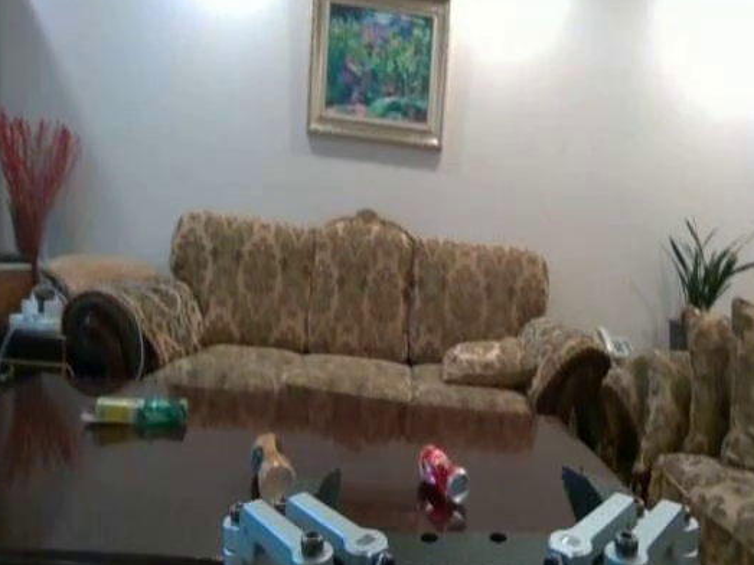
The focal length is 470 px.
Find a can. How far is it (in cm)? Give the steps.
Pixel: (441, 473)
Endpoints: (419, 454), (466, 495)
Size in pixels = √((466 − 419)² + (495 − 454)²) = 62 px
Physical size ≈ 13.4 cm
Distance from the camera = focal length × physical size ÷ size in pixels = 470 × 13.4 ÷ 62 = 101.6 cm
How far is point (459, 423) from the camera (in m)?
1.469
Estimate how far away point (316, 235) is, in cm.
259.4
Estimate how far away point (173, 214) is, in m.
2.768
